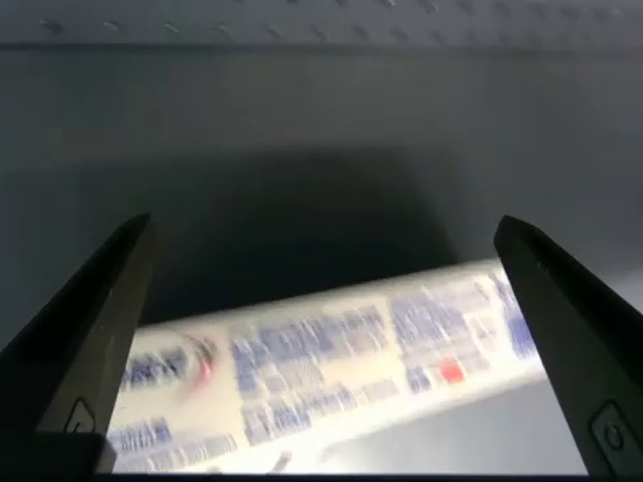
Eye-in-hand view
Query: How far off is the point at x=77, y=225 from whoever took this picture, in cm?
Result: I'd estimate 18.5 cm.
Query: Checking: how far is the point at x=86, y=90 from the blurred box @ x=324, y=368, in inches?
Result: approx 6.7 in
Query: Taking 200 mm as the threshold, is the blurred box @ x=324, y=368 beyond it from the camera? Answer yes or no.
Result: no
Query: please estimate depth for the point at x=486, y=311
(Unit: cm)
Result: Roughly 17.2 cm from the viewpoint.
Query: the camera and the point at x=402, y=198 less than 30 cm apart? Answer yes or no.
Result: yes
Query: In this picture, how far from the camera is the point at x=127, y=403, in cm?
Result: The point at x=127, y=403 sits about 12.2 cm away.
